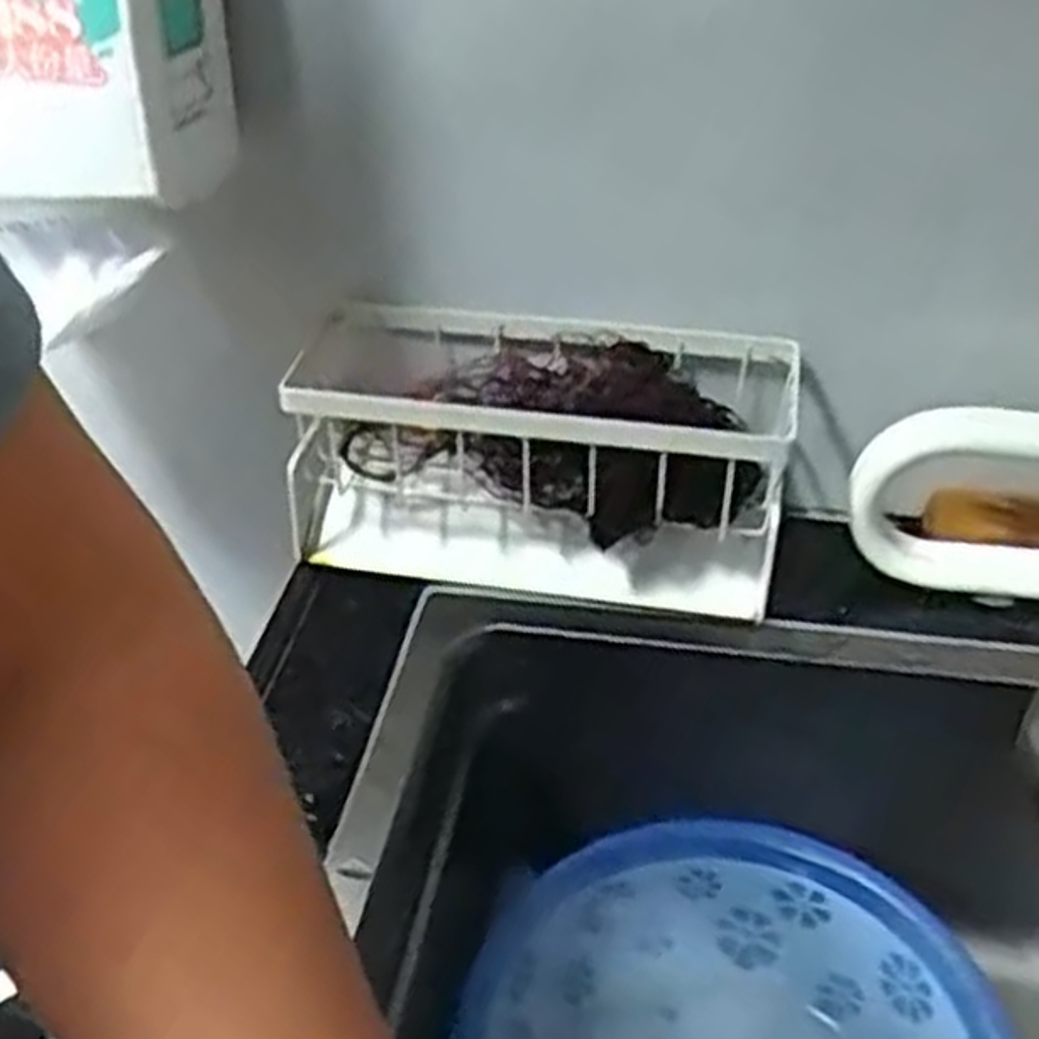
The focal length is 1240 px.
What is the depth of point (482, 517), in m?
0.553
